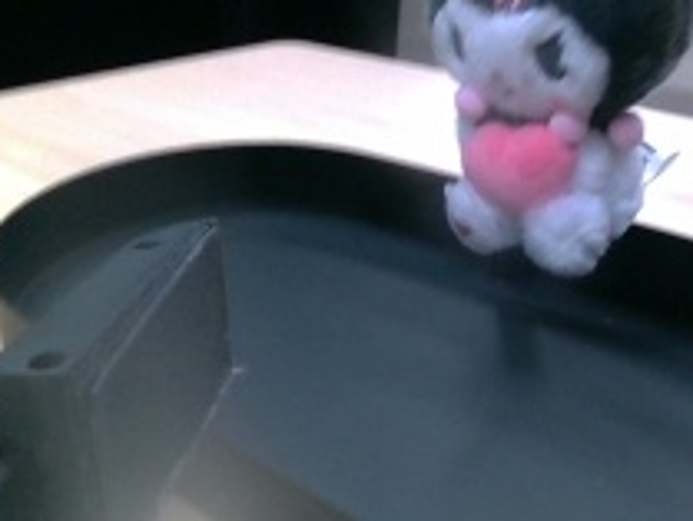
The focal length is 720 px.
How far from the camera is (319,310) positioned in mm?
254

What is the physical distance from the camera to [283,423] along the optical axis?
20.5cm

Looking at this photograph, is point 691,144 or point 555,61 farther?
point 691,144

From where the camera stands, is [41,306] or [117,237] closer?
[41,306]

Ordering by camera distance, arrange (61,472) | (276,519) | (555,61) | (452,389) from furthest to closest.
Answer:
(452,389) > (555,61) > (276,519) > (61,472)

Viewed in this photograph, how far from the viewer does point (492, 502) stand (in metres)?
0.174

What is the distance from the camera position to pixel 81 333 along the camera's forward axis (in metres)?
0.074

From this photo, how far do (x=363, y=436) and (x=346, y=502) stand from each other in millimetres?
23

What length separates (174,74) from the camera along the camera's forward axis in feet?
1.842

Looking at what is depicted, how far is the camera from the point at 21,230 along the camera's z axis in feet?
0.866

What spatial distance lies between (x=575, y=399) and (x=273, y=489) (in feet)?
0.321

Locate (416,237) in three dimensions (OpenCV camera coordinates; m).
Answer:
(0.030, -0.010, 0.300)

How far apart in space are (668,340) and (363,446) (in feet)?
0.357

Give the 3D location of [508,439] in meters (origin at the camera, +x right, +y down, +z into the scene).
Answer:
(0.044, 0.048, 0.193)

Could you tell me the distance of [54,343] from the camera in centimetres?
7.3

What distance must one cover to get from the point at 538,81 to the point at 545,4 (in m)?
0.020

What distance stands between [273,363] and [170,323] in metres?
0.145

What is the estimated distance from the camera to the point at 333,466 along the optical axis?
188mm

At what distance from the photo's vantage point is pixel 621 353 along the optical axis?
0.223 metres

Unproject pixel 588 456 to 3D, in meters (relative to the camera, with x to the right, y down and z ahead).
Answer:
(0.063, 0.051, 0.185)

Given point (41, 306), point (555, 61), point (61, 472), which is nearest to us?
point (61, 472)

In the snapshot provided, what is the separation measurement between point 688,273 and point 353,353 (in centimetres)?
11.4

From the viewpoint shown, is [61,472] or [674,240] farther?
[674,240]
